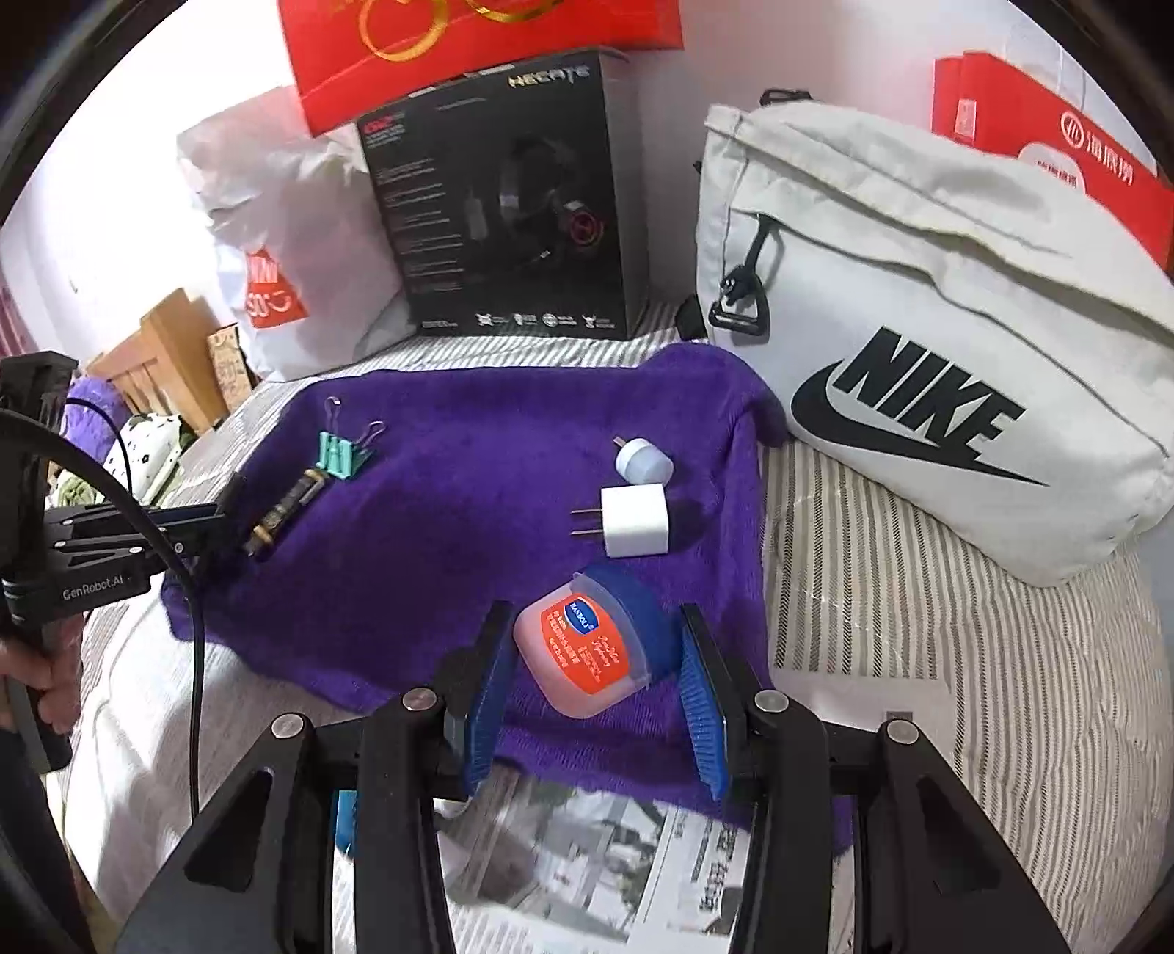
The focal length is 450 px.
> Once the photo is flipped left to right, which side of the frame holds the purple plush towel @ (389, 574), left or right?
right
> Would panning the wrist camera slightly left bring the purple plush towel @ (389, 574) nearer the image centre?
yes
